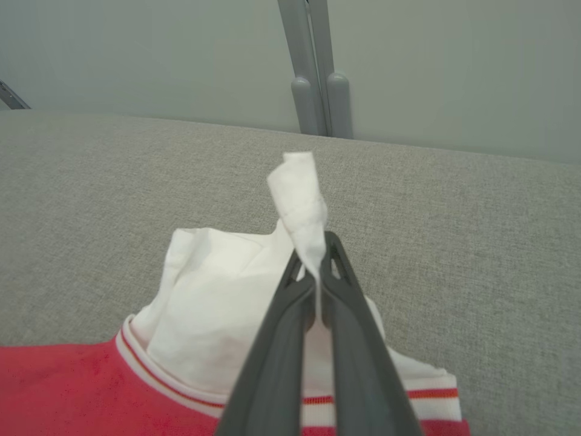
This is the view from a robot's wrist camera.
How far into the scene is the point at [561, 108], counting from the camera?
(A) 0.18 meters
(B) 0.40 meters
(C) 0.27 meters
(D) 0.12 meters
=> B
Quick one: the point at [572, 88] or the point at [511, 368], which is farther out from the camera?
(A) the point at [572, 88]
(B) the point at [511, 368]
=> A
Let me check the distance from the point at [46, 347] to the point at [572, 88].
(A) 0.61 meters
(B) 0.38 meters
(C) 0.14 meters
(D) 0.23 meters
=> A
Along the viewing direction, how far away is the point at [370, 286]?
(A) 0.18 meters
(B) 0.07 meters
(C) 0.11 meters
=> A
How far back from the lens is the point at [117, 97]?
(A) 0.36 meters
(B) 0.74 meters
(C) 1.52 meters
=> B
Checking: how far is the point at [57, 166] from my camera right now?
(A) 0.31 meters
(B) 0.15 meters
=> A
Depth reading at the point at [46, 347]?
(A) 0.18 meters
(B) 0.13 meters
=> A
